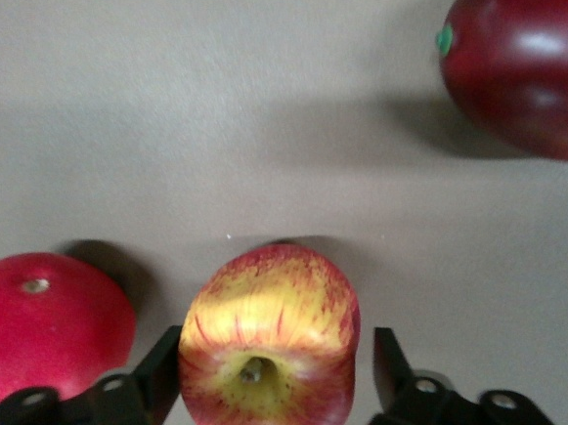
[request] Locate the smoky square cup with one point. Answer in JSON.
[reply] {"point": null}
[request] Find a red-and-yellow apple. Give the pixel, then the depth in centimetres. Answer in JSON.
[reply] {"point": [270, 356], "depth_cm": 12.5}
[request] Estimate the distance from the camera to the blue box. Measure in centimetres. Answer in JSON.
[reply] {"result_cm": null}
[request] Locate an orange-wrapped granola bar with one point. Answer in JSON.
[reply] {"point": null}
